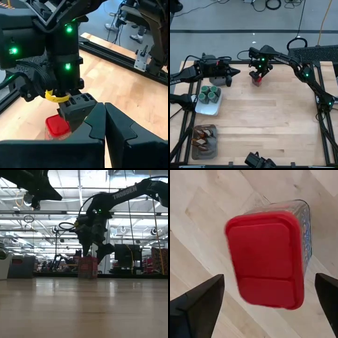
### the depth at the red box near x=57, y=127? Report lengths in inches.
Its depth is about 12.0in.

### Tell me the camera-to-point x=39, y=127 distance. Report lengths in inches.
It's 15.1in away.

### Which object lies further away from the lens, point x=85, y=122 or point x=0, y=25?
It's point x=0, y=25.

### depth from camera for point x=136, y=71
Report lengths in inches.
Looks like 25.4in.

